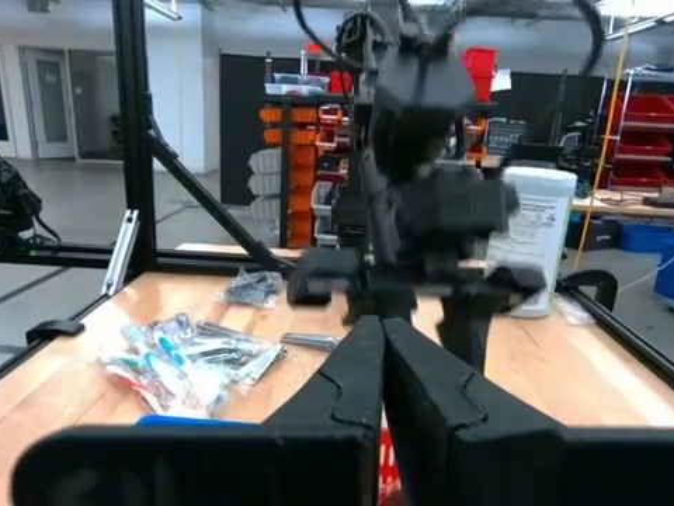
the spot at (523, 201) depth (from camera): 631mm.
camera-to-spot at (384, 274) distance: 293mm.
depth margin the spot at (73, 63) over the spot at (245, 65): 1335mm.
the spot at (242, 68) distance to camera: 3693mm.
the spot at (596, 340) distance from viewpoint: 607mm.
